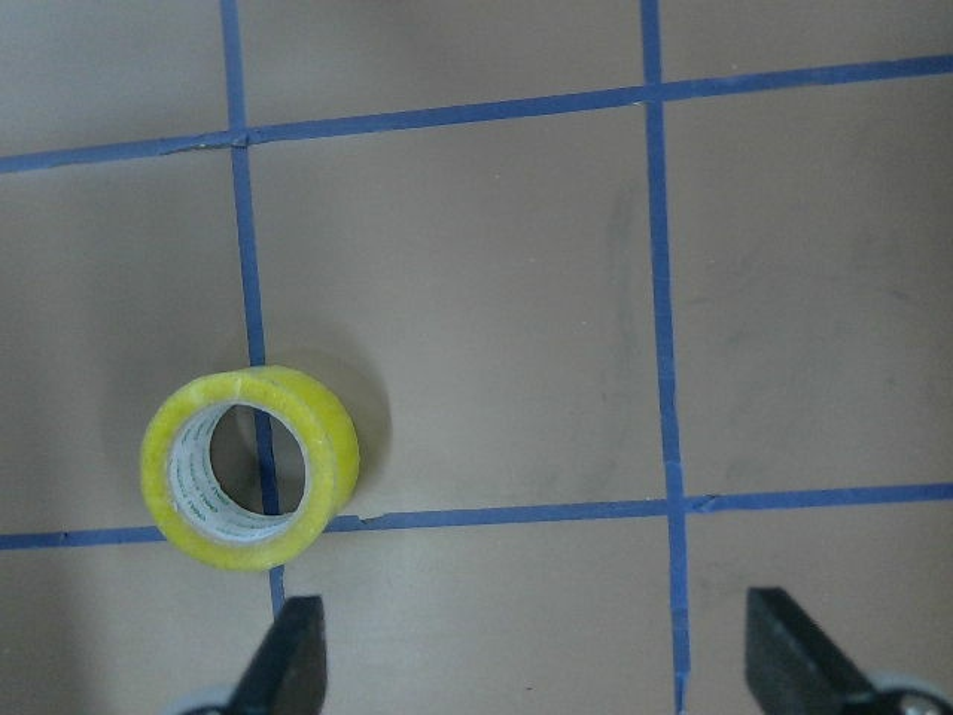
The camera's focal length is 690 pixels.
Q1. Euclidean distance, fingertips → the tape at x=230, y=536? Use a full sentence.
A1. From the fingertips, the distance to the tape at x=230, y=536 comes to 27.3 centimeters.

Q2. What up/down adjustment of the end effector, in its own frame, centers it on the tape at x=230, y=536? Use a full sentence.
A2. For the arm to point straight at the tape at x=230, y=536, its up/down shift in the gripper's own frame is 6.4 centimeters down.

